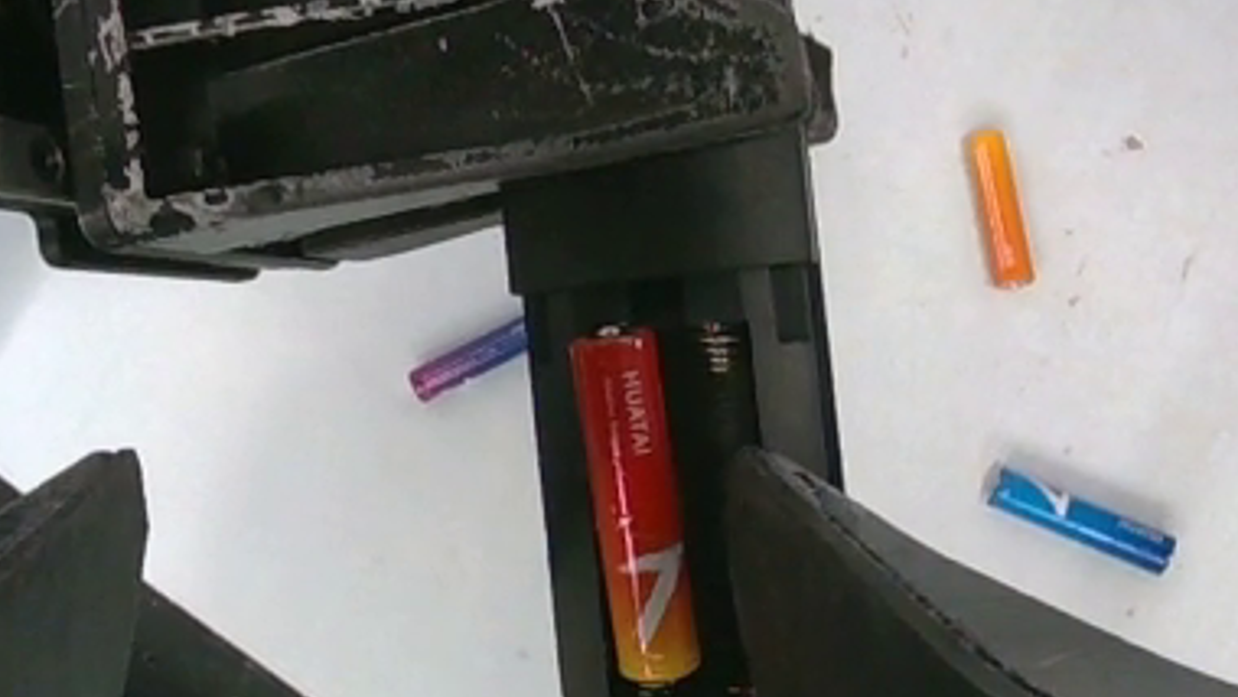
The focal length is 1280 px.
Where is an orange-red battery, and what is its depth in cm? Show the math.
Pixel: (636, 503)
Endpoints: (613, 329), (659, 681)
Span in pixels = √((659 − 613)² + (681 − 329)²) = 355 px
True span ≈ 4.3 cm
Distance = focal length × true span / span in pixels = 1280 × 4.3 / 355 = 15.5 cm
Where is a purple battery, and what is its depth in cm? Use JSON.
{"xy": [500, 346], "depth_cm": 37.1}
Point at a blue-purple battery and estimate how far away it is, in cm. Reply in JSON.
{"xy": [1027, 496], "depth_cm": 32.1}
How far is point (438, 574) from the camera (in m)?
0.37
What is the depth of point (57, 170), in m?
0.16
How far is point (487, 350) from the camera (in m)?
0.37
